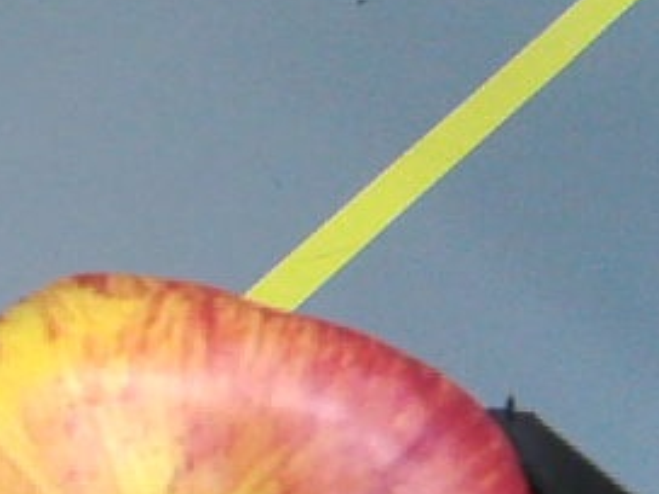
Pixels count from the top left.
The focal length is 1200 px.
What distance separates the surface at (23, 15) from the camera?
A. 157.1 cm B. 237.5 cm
A
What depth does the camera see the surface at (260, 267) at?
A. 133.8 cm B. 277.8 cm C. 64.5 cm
A
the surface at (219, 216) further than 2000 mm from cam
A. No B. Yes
A
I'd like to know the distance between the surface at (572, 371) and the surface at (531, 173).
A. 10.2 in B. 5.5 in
A
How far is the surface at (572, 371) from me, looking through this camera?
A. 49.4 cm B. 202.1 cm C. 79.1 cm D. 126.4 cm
D
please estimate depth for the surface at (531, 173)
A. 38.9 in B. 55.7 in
B
